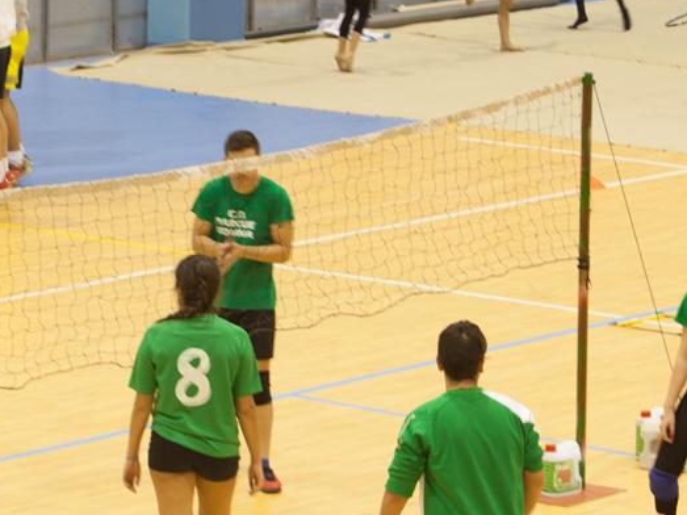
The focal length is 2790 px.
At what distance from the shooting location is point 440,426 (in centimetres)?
1114

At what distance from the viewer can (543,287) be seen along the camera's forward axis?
21571 mm

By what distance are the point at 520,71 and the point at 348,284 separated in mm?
10289

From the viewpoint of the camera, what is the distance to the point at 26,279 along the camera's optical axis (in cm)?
2098

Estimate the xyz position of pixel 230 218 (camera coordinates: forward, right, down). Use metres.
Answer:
(15.14, -0.61, -0.21)

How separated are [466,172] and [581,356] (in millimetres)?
9954

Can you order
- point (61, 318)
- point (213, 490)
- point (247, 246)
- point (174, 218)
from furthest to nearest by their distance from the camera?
1. point (174, 218)
2. point (61, 318)
3. point (247, 246)
4. point (213, 490)

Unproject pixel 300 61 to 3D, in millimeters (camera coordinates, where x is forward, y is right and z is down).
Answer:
(31947, -495, -2242)

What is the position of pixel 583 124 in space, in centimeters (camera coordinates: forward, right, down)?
(1549, 132, -73)

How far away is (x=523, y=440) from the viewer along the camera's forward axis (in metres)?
11.2

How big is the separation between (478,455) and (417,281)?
10226 mm

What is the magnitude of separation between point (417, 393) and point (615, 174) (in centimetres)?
809

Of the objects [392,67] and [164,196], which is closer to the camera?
[164,196]

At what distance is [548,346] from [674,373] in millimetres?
5643

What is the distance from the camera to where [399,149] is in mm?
27765

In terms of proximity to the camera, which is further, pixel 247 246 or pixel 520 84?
pixel 520 84

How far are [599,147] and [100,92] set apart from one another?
18.7 feet

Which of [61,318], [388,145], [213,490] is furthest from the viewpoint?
[388,145]

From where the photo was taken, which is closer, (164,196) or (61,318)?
(61,318)

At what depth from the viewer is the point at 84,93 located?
29.8 meters

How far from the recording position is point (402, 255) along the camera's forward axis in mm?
22254

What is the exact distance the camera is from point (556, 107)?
28.9 metres

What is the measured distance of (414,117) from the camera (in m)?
28.5
